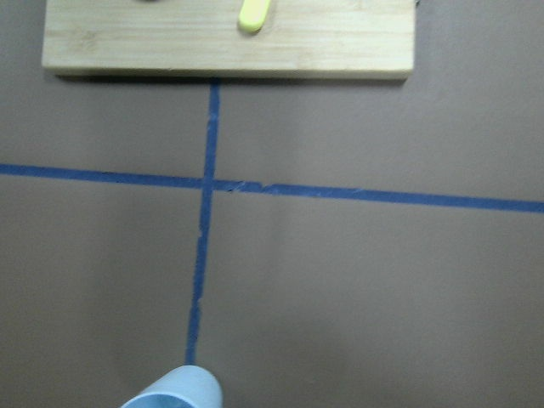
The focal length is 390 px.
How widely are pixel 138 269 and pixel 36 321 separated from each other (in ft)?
0.341

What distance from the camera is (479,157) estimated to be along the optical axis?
13.63 inches

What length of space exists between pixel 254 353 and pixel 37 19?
0.370 meters

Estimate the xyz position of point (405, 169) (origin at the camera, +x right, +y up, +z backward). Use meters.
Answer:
(0.118, 0.029, -0.348)

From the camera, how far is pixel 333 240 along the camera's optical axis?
348 mm

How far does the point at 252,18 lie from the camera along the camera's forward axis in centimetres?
34.0

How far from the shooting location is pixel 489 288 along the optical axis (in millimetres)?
340

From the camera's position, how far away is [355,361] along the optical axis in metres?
0.341

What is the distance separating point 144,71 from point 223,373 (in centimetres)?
27.7

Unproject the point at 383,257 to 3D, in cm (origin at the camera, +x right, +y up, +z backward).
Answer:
(9.7, -4.8, -34.5)

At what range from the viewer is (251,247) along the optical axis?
350 millimetres

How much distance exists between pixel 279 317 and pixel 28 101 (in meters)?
0.306

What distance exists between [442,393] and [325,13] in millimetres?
344

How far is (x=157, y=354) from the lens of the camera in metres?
0.348

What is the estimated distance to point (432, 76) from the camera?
1.155 feet

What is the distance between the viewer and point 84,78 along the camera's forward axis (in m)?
0.366

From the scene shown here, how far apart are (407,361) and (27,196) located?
37.2cm

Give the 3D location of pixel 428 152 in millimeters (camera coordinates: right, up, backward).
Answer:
(138, 45, -348)
